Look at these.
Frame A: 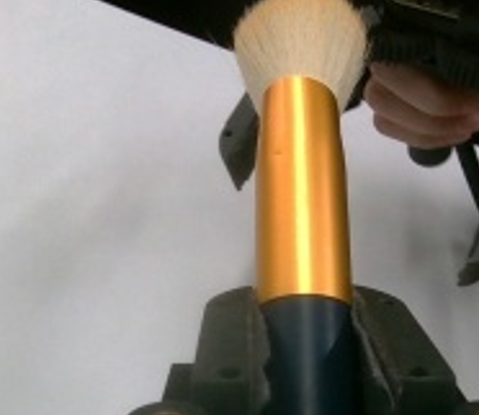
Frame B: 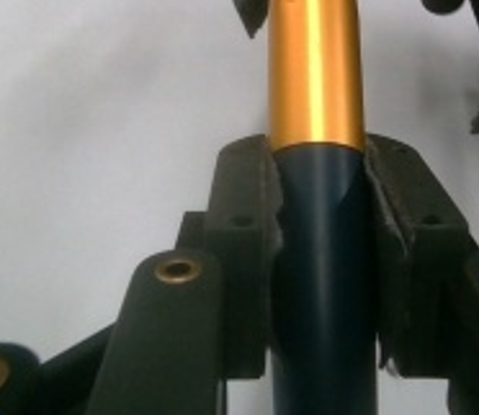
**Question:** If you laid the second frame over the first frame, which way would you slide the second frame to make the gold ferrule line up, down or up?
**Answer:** down

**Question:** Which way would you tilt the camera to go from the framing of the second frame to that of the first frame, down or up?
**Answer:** up

